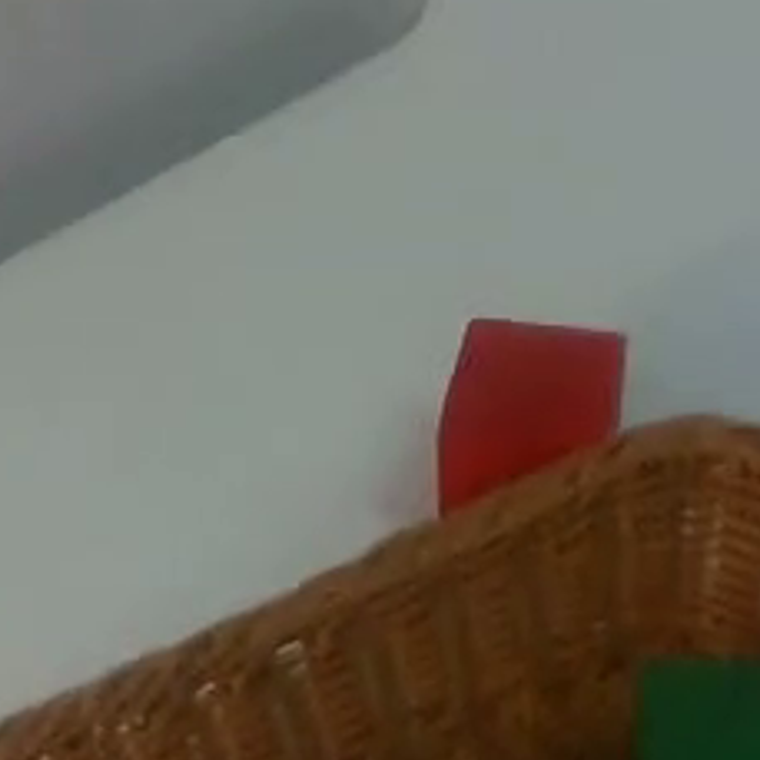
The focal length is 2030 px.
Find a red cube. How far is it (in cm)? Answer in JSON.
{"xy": [539, 389], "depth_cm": 59.3}
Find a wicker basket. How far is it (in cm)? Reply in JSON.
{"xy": [399, 738], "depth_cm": 55.2}
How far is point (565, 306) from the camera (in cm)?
69.0
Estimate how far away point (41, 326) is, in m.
0.70
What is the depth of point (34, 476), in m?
0.65
